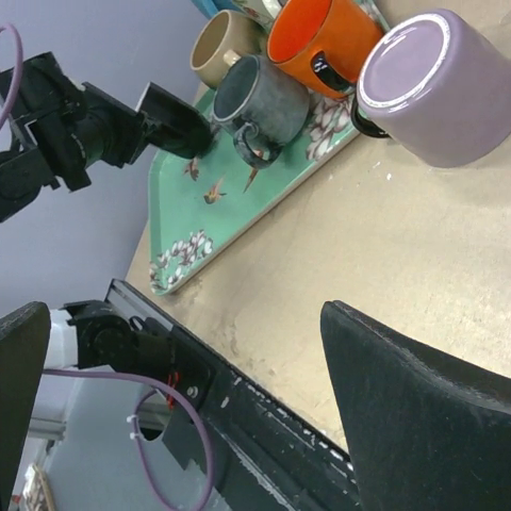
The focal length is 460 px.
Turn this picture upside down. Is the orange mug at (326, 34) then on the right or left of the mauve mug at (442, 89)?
right
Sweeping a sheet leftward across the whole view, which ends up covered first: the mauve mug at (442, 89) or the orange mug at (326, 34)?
the mauve mug
